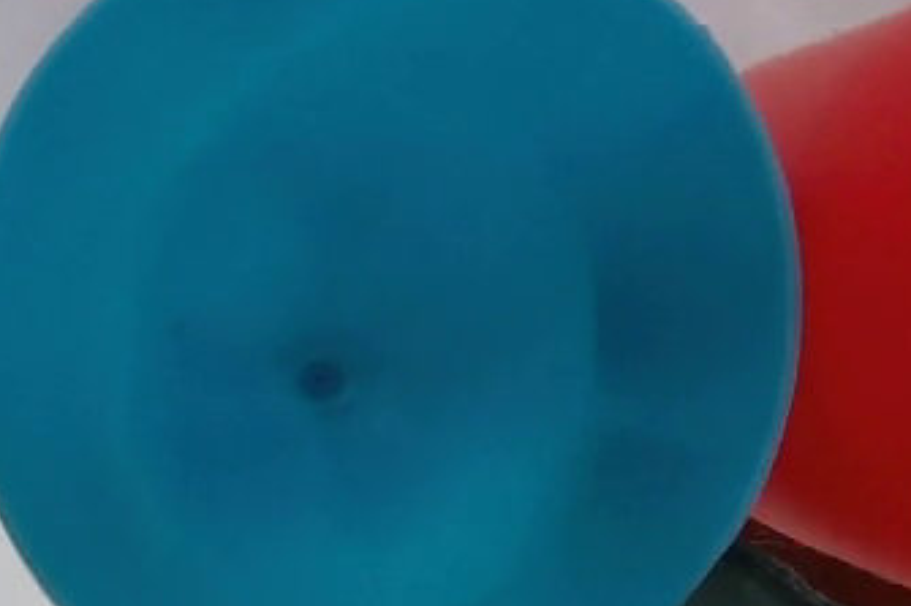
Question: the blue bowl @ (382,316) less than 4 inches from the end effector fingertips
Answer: yes

